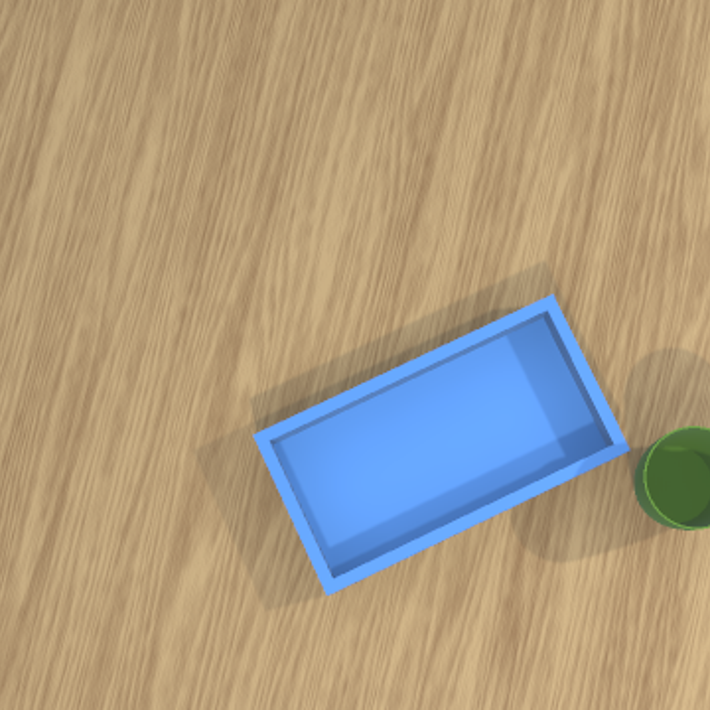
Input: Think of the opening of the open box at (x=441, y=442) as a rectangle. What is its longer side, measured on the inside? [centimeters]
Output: 17
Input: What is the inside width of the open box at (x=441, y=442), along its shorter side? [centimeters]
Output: 8
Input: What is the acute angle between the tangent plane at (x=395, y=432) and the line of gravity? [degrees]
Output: 90
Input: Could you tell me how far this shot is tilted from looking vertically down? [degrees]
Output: 9
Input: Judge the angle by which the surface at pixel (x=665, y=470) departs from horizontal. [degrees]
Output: 0
